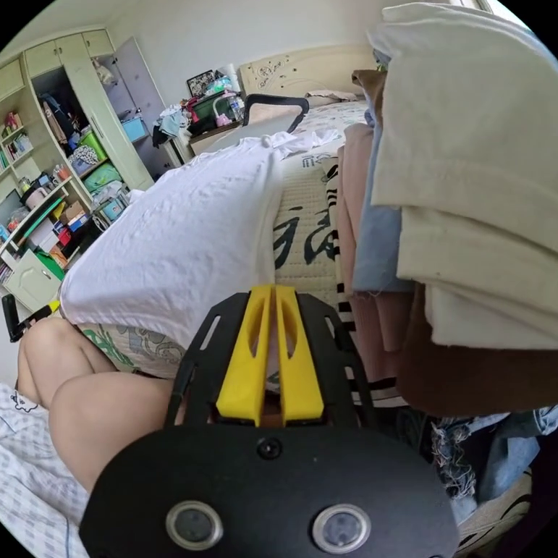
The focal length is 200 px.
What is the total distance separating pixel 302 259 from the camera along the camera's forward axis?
0.213m

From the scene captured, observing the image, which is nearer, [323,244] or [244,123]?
[323,244]

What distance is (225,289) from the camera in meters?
0.226

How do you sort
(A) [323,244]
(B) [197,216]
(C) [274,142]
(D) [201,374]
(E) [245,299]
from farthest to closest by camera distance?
(C) [274,142]
(B) [197,216]
(A) [323,244]
(E) [245,299]
(D) [201,374]

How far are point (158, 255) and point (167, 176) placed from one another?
567 mm

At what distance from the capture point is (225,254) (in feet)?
0.827

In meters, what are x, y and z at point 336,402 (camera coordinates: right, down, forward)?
(0.019, 0.040, 0.058)

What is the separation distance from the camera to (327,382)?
0.065 meters

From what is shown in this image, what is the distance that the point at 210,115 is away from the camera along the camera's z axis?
5.593 ft

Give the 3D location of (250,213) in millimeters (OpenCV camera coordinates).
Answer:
(-42, -95, 290)

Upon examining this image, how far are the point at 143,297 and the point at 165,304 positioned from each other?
0.155 feet

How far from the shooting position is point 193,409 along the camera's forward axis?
5.4cm

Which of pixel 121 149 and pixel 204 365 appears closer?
pixel 204 365

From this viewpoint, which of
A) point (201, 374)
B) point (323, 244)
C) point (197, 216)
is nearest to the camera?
point (201, 374)

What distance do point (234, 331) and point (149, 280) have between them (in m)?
0.255

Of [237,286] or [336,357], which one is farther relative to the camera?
[237,286]

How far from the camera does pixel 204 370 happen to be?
0.068 metres

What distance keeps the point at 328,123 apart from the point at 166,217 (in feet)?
2.094

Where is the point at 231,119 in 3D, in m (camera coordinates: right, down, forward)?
(-0.477, -1.681, 1.764)

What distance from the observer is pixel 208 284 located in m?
0.238

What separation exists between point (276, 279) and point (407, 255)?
0.484ft

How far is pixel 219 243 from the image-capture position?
0.266 meters

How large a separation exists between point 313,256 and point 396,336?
0.380ft
